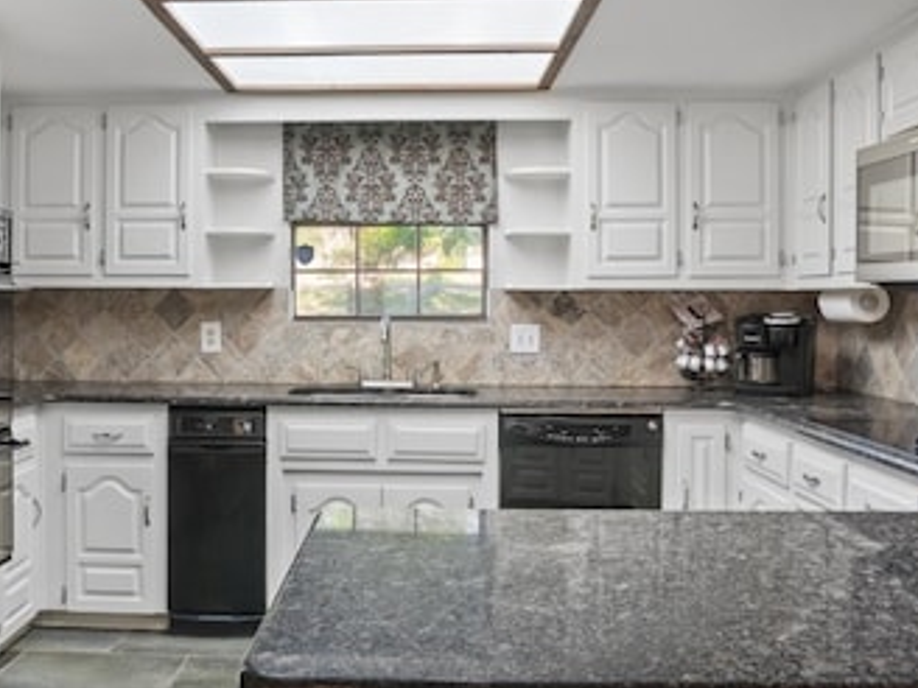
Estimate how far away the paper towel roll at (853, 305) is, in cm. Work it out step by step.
Endpoints: (816, 306), (890, 302)
Real size ≈ 28.1 cm
Apparent size = √((890 − 816)² + (306 − 302)²) = 74 px
Focal length ≈ 970 px
Distance from the camera = focal length × real size / apparent size = 970 × 28.1 / 74 = 368.3 cm
